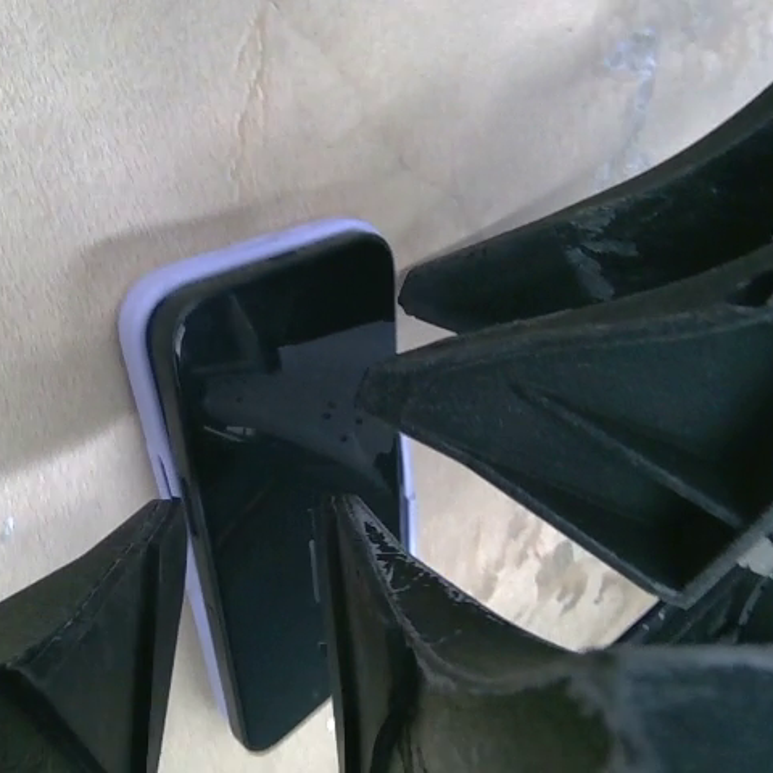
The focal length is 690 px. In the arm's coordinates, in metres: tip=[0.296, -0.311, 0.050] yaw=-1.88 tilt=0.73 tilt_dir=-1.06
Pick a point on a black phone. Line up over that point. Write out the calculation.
Black phone: pixel (269, 334)
Spot straight below the gripper: (205, 467)
Gap right in the picture: about 0.019 m
Gap up in the picture: about 0.030 m
Picture right, in the arm's axes = (cos(yaw), sin(yaw)) = (cos(-1.88), sin(-1.88)) = (-0.304, -0.953)
Picture up, in the arm's axes = (-sin(yaw), cos(yaw)) = (0.953, -0.304)
Move = gap right * picture right + gap up * picture up = 0.019 * (-0.304, -0.953) + 0.030 * (0.953, -0.304) = (0.023, -0.027) m
New position = tip + move = (0.296, -0.311) + (0.023, -0.027) = (0.319, -0.338) m
Length of the move = sqrt(0.023^2 + (-0.027)^2) = 0.035 m
Lined up to begin with (within 0.02 m)? 0.035 >= 0.02, so no
